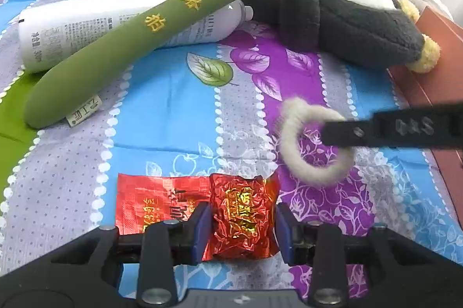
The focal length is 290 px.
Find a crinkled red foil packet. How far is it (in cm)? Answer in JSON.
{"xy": [243, 203], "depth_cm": 15.9}
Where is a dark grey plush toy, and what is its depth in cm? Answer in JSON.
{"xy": [342, 15], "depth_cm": 28.9}
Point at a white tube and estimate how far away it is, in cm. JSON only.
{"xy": [56, 29], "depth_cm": 18.7}
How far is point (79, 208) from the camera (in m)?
0.151
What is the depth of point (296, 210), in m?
0.201
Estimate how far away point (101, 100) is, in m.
0.202
